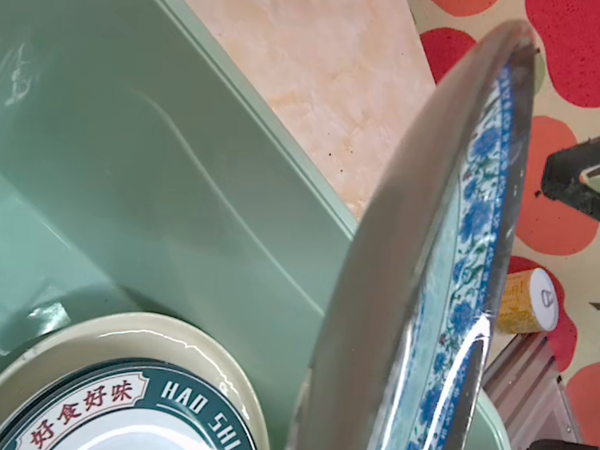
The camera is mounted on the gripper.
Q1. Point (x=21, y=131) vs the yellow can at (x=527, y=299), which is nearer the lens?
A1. point (x=21, y=131)

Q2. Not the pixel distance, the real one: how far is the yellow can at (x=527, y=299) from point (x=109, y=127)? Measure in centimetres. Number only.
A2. 57.3

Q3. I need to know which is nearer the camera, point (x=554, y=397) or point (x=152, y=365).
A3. point (x=152, y=365)

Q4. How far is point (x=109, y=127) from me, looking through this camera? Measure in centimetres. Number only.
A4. 26.7

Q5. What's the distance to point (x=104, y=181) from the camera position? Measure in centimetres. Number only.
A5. 29.8

